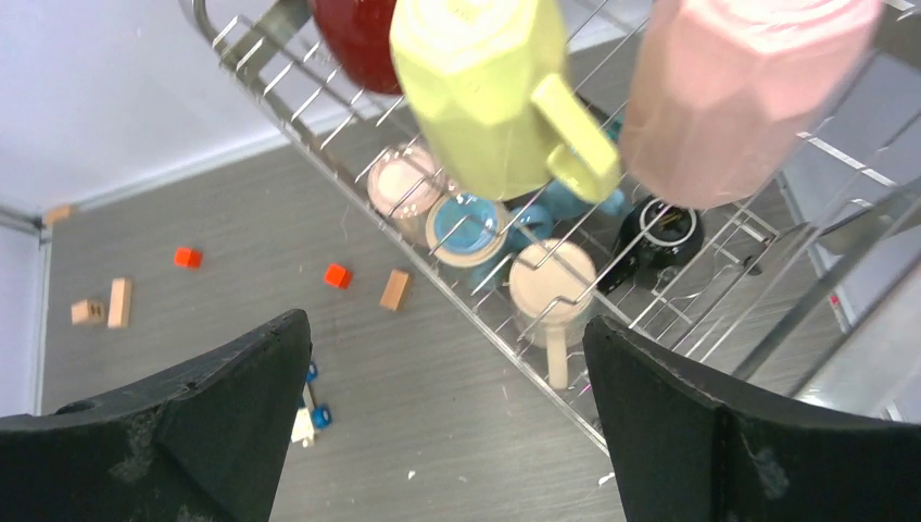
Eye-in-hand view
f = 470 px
In gripper-forward terms, how far away is the pale yellow cup at (509, 127) from the tips? Measure in mm. Approximately 99 mm
Ignoring left-right and up-down, how far ahead of the fingers along the gripper's axis is the red mug? Measure in mm. Approximately 198 mm
Do we move right or left to line up with the red mug? Left
Is the pale yellow cup at (509, 127) left or right of the gripper, and by how much? Measure in mm. Right by 28 mm
